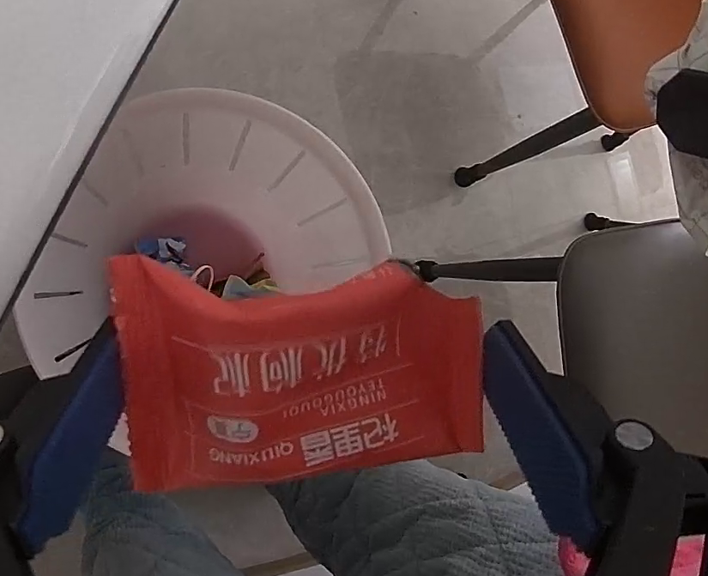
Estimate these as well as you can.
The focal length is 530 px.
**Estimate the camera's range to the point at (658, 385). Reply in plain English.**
The point at (658, 385) lies at roughly 572 mm from the camera.

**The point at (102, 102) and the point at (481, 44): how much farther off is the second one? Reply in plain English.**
In this image, the point at (481, 44) is behind the point at (102, 102) by roughly 904 mm.

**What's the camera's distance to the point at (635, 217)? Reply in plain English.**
Relative to the camera, the point at (635, 217) sits at a depth of 1171 mm.

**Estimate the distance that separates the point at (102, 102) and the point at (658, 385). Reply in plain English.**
A straight line from the point at (102, 102) to the point at (658, 385) would be 660 mm long.

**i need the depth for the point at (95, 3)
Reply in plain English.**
The range from the camera to the point at (95, 3) is 102 mm.

